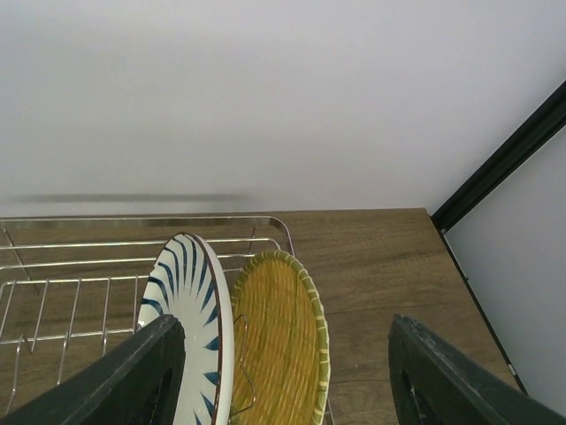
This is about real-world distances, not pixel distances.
**Distance of the point at column 296, row 81 relative to the point at column 493, row 130? Round it. Don't use digits.**
thirty-one centimetres

**Distance of the point at column 495, row 255 relative to the point at column 83, row 17? Round it. Don't use digits.**
sixty-two centimetres

**Distance of the point at column 355, row 210 relative to the point at column 474, row 204? Round it. Don't use digits.**
twenty centimetres

**how much farther is the point at column 495, row 255 compared to the point at column 296, row 81
Round it. Don't use digits.**
nineteen centimetres

**Estimate how far from the lens the point at column 355, row 210 is. Round it. Don't use digits.**
fifty-seven centimetres

**Which has the lower depth value, the point at column 298, row 130 or the point at column 83, row 17?**
the point at column 83, row 17

**Is the gap between the camera and the point at column 474, row 204 smaller than 100 centimetres? Return a boolean.**
true

